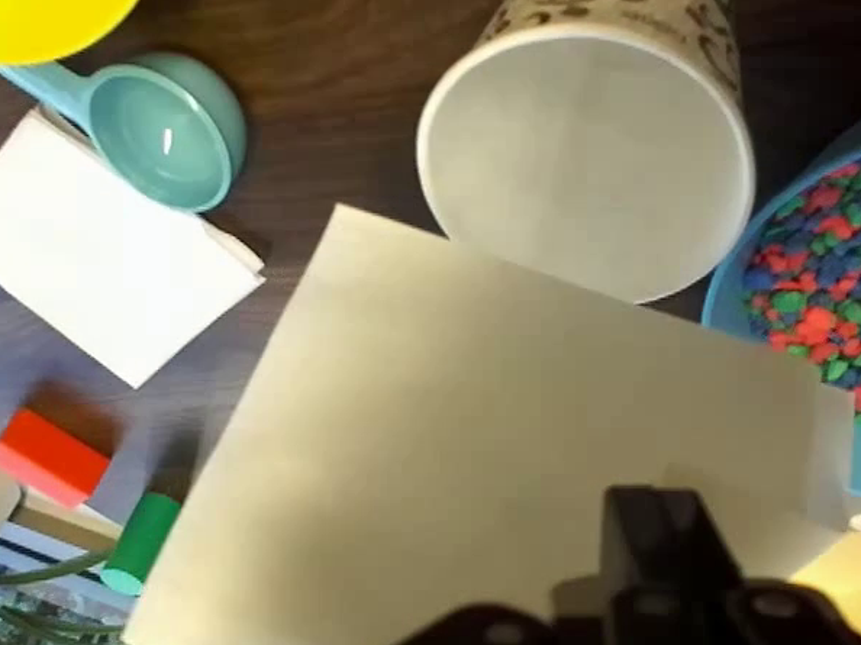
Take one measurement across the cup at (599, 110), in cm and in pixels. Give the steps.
Physical span: about 7.8 cm
Edge pixels: (425, 110), (741, 110)
Apparent span = 741 - 425 = 316 px
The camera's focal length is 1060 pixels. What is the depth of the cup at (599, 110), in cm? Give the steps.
Depth = focal length * physical span / apparent span = 1060 * 7.8 / 316 = 26.2 cm
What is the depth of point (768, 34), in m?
0.350
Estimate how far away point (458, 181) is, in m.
0.291
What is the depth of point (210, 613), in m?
0.174
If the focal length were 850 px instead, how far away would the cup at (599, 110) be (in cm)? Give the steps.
Depth = focal length * physical span / apparent span = 850 * 7.8 / 316 = 21.0 cm
